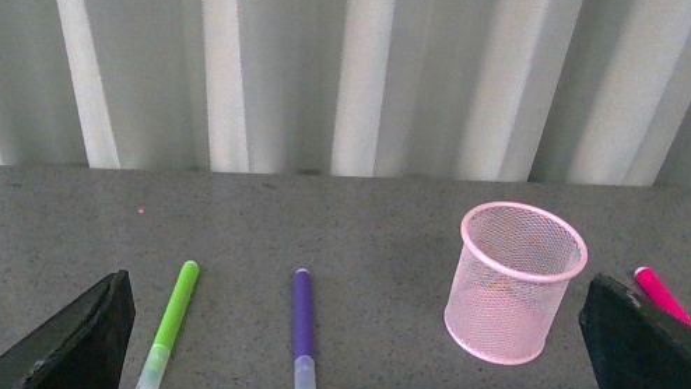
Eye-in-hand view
1. Which direction, left or right, would you tug the cup @ (521,255) to get it farther from the middle of the image?
A: right B: left
A
2. Which direction, right or left, must x grow across the image so that the cup @ (521,255) gets a smaller x than the pink pen @ (648,281)?
A: right B: left
A
